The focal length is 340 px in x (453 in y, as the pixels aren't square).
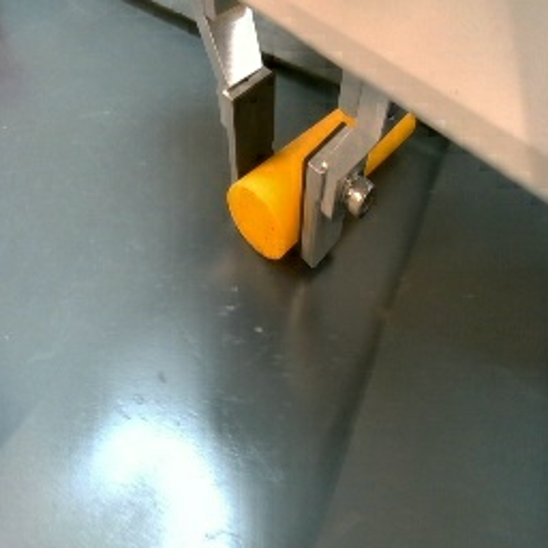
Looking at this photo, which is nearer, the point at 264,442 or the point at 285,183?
the point at 264,442

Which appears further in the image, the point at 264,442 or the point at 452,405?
the point at 264,442

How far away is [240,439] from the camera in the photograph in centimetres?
10.9

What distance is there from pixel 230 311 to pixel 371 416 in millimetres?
60

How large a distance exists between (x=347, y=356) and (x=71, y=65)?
0.720ft

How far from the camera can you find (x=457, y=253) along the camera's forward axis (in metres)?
0.121

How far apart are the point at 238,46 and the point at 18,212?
115mm

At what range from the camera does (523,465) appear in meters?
0.069

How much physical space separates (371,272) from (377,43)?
0.086 metres

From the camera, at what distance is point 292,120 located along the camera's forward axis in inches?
7.71

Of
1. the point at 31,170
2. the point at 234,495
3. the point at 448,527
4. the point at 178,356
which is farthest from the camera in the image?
the point at 31,170

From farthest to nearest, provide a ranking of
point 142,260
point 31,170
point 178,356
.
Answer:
point 31,170 > point 142,260 > point 178,356

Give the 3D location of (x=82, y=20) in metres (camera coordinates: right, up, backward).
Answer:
(-0.137, 0.141, -0.245)

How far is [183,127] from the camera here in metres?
0.188

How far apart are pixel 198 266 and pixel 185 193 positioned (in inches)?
1.40

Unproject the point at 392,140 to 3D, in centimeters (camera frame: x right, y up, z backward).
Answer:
(6.3, 5.0, -16.7)

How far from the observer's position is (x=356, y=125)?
11.0cm

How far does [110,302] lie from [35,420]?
0.038 m

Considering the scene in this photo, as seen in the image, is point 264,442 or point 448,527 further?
point 264,442

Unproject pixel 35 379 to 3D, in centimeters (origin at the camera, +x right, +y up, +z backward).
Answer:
(-8.1, -2.8, -11.5)

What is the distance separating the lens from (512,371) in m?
0.082

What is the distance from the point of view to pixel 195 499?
0.100m

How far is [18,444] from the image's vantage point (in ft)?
0.342
